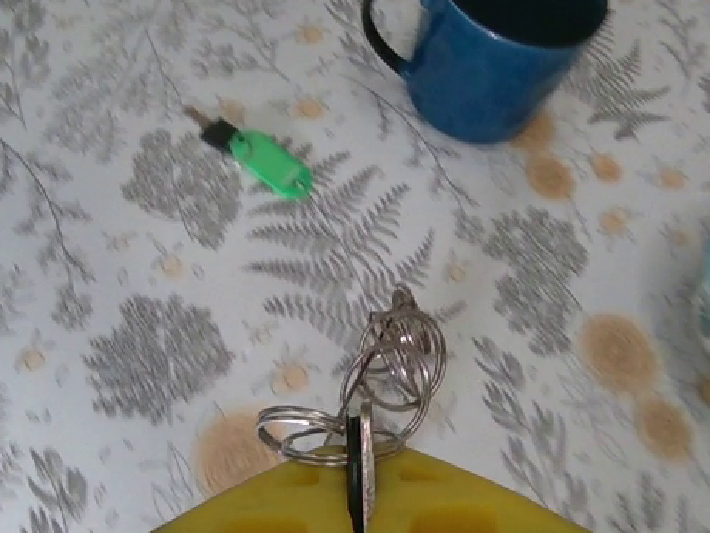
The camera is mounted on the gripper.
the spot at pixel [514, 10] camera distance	13.4 in
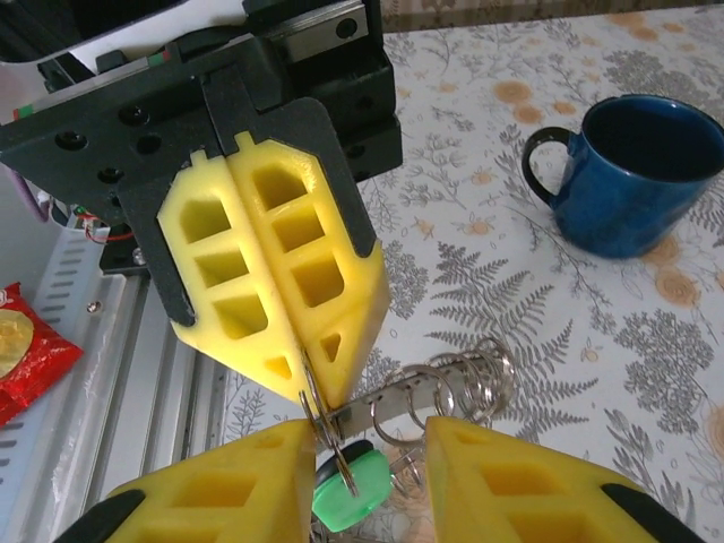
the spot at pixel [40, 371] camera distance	11.2 in
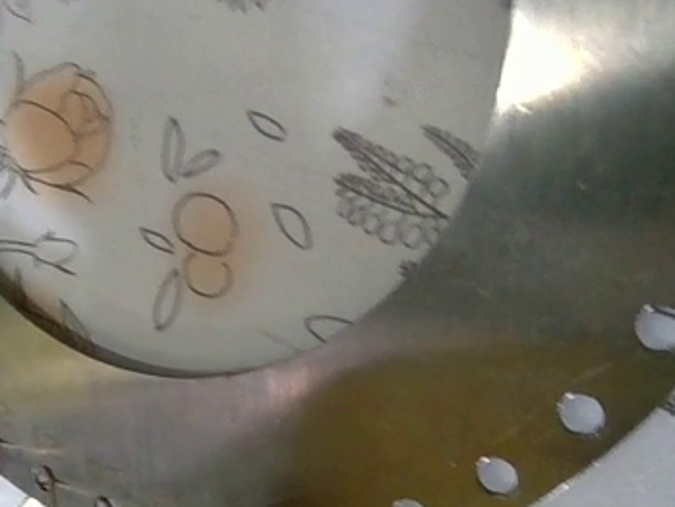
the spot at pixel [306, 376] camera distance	3.6 in
